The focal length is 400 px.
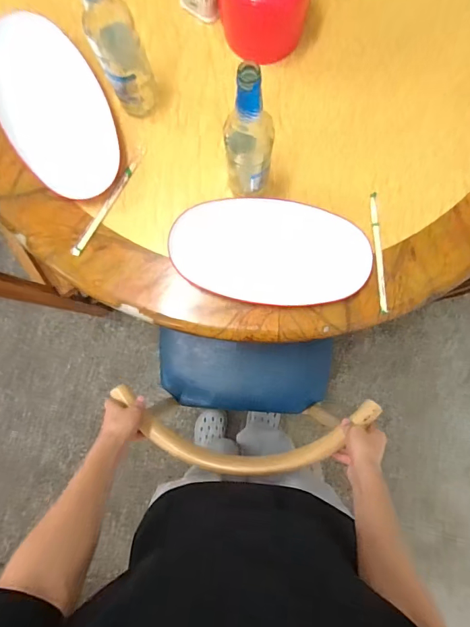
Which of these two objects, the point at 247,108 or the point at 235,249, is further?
the point at 235,249

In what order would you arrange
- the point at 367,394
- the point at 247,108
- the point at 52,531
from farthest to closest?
1. the point at 367,394
2. the point at 247,108
3. the point at 52,531

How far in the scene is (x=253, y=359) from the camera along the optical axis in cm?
106.8

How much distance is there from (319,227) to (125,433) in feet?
1.567

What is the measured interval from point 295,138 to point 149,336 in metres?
0.954

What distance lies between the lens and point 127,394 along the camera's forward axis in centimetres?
73.2

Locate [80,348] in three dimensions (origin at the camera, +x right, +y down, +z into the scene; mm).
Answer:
(-575, 135, 1498)

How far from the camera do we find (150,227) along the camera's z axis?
2.427 feet

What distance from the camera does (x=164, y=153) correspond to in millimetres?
745

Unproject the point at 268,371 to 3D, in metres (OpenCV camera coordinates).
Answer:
(0.094, 0.163, 1.089)

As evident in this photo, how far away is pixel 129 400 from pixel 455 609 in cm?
144.5

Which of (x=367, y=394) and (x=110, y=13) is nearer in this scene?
(x=110, y=13)

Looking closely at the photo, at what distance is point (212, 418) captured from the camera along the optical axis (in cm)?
141.6

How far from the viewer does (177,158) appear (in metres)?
0.743

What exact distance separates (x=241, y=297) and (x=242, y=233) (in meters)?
0.113

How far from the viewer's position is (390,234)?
0.728 metres

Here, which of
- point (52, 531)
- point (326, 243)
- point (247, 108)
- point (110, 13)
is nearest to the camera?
point (52, 531)

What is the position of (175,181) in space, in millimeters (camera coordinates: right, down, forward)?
(-106, -237, 743)

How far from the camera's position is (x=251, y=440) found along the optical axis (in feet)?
4.117

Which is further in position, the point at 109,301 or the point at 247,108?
the point at 109,301

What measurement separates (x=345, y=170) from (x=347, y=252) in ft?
0.516

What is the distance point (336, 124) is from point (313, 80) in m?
0.089

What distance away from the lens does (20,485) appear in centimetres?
146.8
